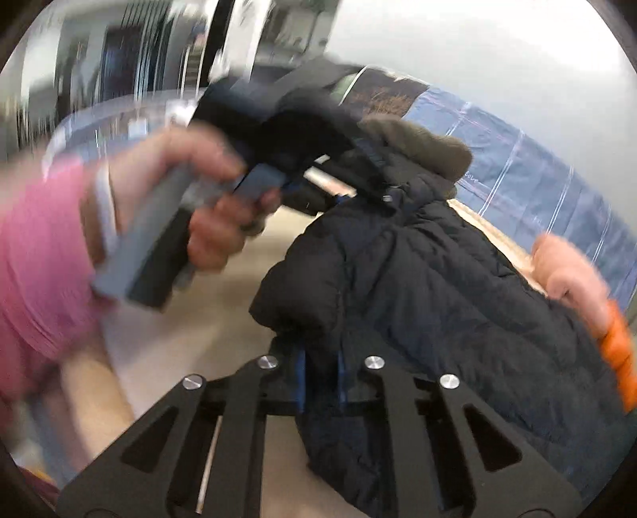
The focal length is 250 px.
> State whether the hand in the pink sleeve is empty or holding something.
It is holding a grey and black device.
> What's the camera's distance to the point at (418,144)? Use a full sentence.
The z-distance from the camera to the point at (418,144) is 39.6 cm.
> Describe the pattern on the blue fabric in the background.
Pale lines on blue
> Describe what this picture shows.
A person in a pink sleeve holds a grey and black handheld device beside a dark puffy garment, with black gripper jaws in the foreground and another hand on the right.
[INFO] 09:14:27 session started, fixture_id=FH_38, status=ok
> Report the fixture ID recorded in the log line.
FH_38
